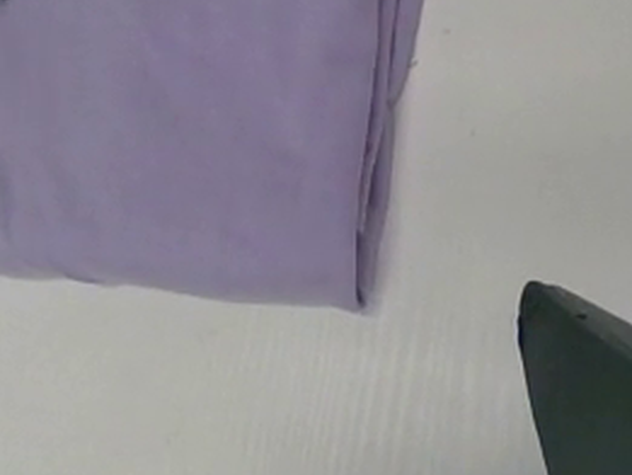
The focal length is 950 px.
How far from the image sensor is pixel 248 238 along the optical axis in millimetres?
345

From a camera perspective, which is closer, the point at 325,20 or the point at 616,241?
the point at 616,241

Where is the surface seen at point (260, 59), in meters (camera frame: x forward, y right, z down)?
(0.349, -0.021, -0.066)

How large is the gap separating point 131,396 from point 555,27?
0.206 meters

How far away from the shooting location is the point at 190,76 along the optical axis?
1.193ft

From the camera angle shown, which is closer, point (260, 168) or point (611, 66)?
point (611, 66)

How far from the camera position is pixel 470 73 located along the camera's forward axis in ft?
1.086

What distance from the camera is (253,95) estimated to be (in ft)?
1.142

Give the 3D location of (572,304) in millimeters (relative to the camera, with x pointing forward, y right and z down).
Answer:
(135, 36, 9)

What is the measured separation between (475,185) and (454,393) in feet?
0.228

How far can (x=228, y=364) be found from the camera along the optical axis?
1.144 feet

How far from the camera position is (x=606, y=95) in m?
0.308

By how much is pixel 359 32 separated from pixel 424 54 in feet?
0.086

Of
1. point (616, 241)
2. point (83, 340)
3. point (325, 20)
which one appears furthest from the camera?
point (83, 340)

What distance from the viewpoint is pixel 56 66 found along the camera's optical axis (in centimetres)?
39.8

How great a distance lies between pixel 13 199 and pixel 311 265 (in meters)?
0.146

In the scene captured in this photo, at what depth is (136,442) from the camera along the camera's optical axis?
1.177 ft

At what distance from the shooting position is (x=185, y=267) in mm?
356

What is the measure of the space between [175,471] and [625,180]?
187 millimetres

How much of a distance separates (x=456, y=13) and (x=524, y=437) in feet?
0.487

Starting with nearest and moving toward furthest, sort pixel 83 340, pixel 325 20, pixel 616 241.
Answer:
1. pixel 616 241
2. pixel 325 20
3. pixel 83 340

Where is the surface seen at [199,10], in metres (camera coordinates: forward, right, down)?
(0.366, -0.046, -0.089)

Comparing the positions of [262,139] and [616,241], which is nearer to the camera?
[616,241]
